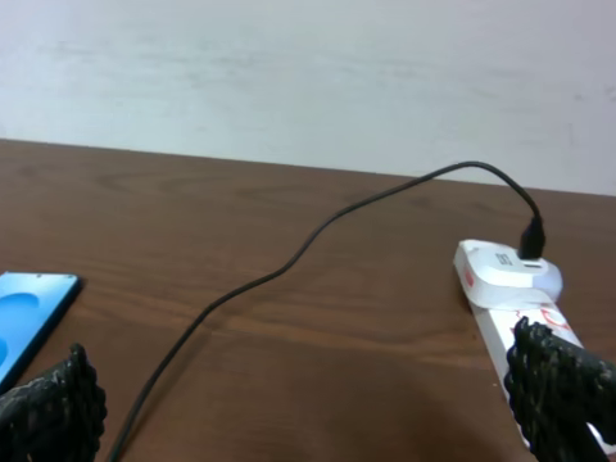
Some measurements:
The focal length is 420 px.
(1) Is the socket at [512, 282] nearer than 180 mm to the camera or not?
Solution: No
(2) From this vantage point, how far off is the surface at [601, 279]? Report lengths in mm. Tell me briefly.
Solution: Somewhere near 434 mm.
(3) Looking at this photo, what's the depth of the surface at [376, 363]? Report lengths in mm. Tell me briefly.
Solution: Approximately 316 mm.
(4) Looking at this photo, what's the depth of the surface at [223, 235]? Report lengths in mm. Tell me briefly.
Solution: Approximately 450 mm.
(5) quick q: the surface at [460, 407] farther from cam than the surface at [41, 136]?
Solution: No
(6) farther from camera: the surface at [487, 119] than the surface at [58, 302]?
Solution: Yes
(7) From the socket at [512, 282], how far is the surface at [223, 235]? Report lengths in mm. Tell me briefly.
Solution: Close to 280 mm.
